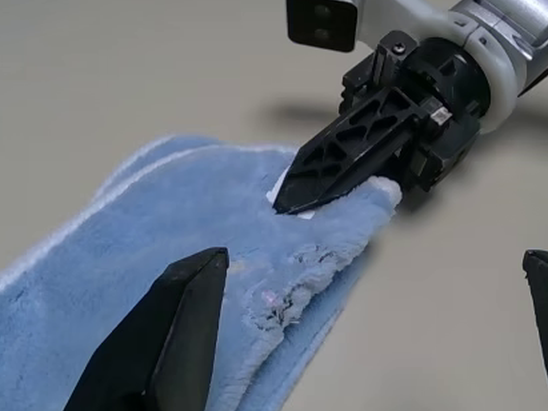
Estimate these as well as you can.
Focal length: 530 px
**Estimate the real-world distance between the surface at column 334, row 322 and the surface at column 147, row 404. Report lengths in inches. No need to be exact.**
6

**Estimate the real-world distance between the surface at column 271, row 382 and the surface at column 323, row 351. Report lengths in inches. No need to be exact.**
1

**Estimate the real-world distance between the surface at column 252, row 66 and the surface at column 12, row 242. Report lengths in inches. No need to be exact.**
8

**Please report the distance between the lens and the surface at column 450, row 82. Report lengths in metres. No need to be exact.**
0.23

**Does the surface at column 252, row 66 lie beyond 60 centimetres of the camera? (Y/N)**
N

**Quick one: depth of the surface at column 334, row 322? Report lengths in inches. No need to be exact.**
8

